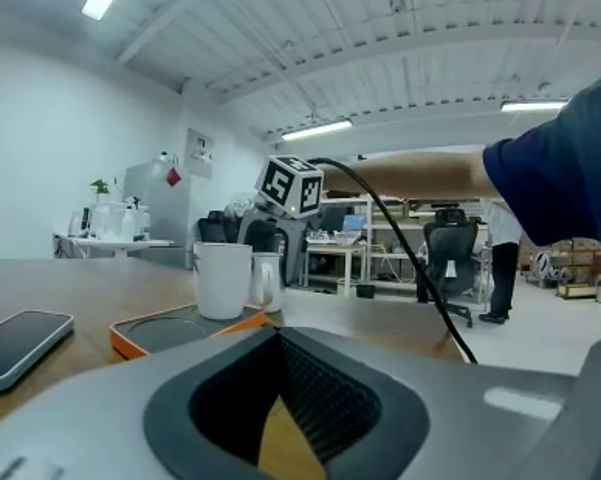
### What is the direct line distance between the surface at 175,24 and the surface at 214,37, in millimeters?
446 millimeters.

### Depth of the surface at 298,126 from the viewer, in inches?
160.4 inches.

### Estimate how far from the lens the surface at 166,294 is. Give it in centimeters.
40.4 centimeters.

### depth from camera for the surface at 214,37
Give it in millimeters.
1873 millimeters.

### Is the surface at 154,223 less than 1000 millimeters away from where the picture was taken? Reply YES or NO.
NO.

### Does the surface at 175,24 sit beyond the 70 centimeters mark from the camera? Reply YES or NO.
YES.

